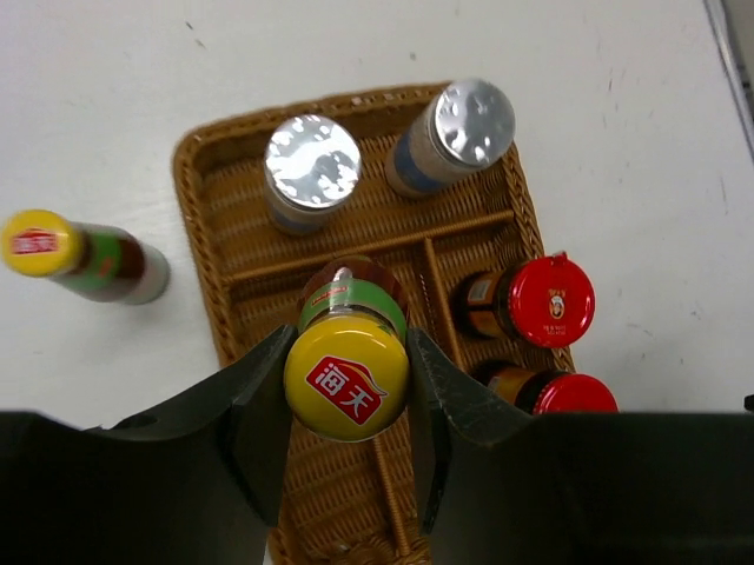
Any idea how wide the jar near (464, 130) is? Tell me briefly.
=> That'd be about 2 inches.
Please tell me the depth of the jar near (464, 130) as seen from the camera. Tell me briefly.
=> 12 inches from the camera.
